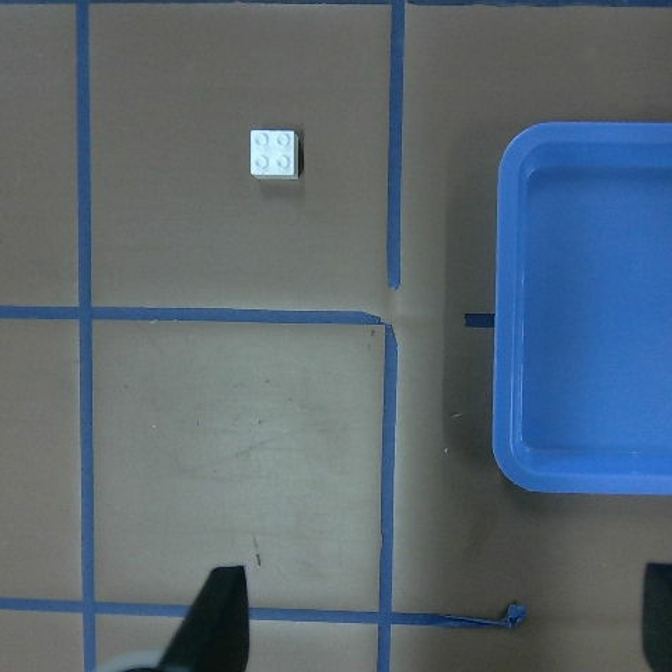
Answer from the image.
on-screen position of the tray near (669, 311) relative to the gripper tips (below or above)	above
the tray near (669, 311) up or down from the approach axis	up
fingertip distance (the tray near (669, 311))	39.4cm
